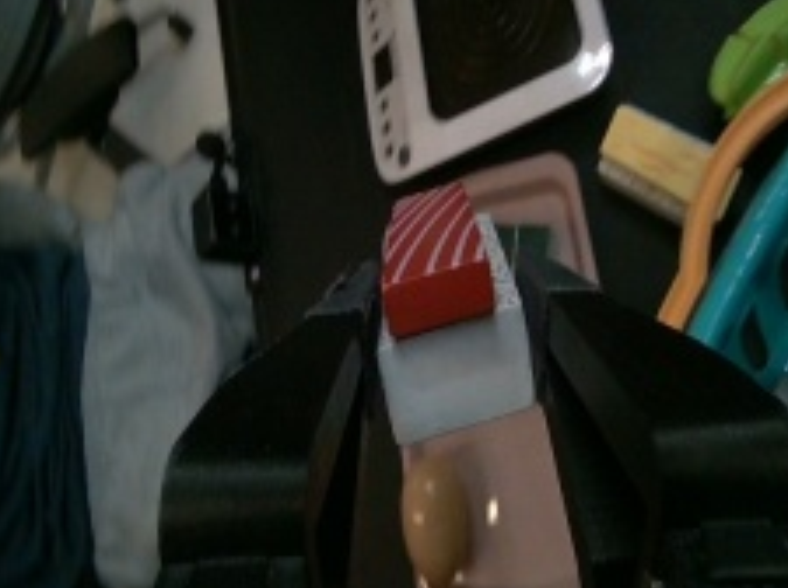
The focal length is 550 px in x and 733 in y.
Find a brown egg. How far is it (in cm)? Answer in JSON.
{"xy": [446, 519], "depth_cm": 32.7}
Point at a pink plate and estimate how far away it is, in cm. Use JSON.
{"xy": [499, 554], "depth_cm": 34.4}
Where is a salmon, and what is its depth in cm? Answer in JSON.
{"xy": [439, 309], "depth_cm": 11.0}
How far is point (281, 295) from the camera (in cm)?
45.7
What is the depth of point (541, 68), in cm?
36.2
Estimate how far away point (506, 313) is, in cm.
11.3
